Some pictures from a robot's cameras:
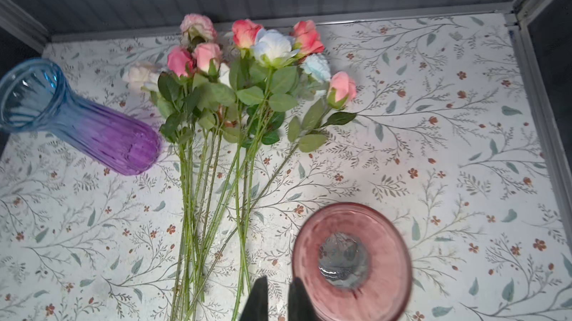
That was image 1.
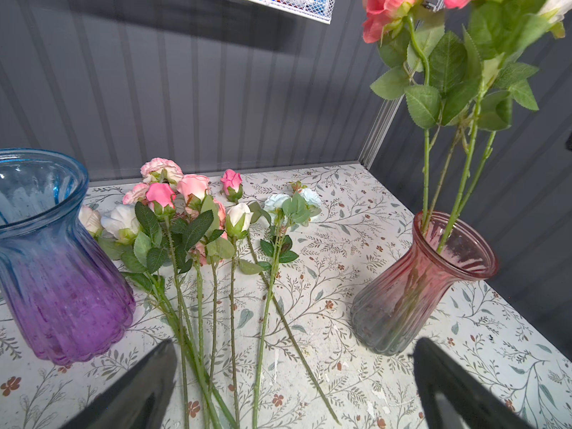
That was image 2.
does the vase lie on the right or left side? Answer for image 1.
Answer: left
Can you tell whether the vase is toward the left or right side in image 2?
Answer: right
